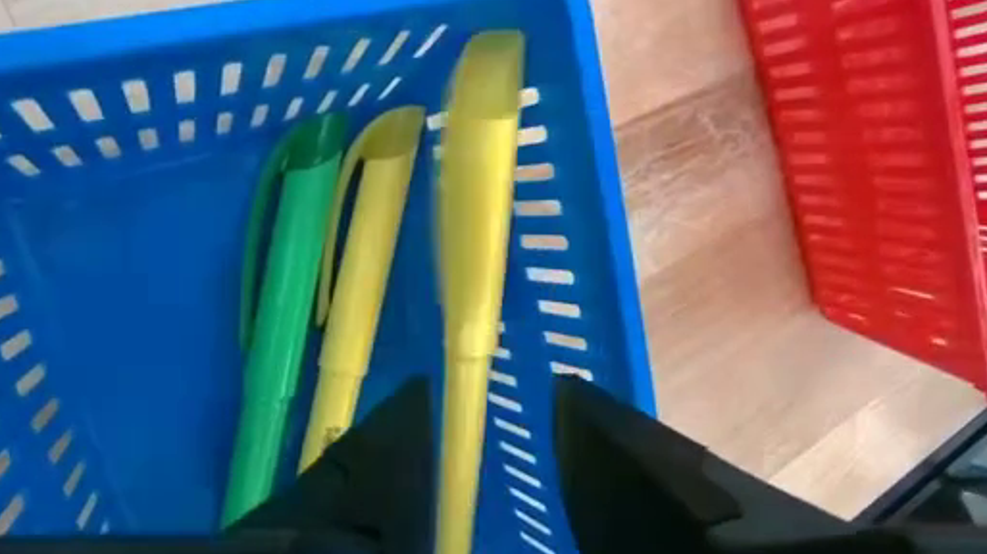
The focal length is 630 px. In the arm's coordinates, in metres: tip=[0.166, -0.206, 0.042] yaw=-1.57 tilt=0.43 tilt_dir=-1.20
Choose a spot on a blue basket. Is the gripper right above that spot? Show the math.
Blue basket: pixel (99, 224)
Where the gripper would land: (456, 373)
Error right in the image: about -0.063 m
Error up in the image: about 0.027 m
Image right, in the arm's axes = (cos(yaw), sin(yaw)) = (cos(-1.57), sin(-1.57)) = (0.001, -1.000)
Image up, in the arm's axes = (-sin(yaw), cos(yaw)) = (1.000, 0.001)
Move = error right * image right + error up * image up = -0.063 * (0.001, -1.000) + 0.027 * (1.000, 0.001) = (0.027, 0.063) m
Target = tip + move = (0.166, -0.206) + (0.027, 0.063) = (0.193, -0.143) m
Length of the move = sqrt(0.027^2 + 0.063^2) = 0.069 m
Lined up (within 0.02 m)? 0.069 >= 0.02, so no
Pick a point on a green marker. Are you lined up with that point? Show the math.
Green marker: pixel (272, 320)
Where the gripper would land: (456, 373)
Error right in the image: about -0.029 m
Error up in the image: about 0.005 m
Image right, in the arm's axes = (cos(yaw), sin(yaw)) = (cos(-1.57), sin(-1.57)) = (0.001, -1.000)
Image up, in the arm's axes = (-sin(yaw), cos(yaw)) = (1.000, 0.001)
Move = error right * image right + error up * image up = -0.029 * (0.001, -1.000) + 0.005 * (1.000, 0.001) = (0.005, 0.029) m
Target = tip + move = (0.166, -0.206) + (0.005, 0.029) = (0.171, -0.177) m
Length of the move = sqrt(0.005^2 + 0.029^2) = 0.029 m
Lined up (within 0.02 m)? 0.029 >= 0.02, so no
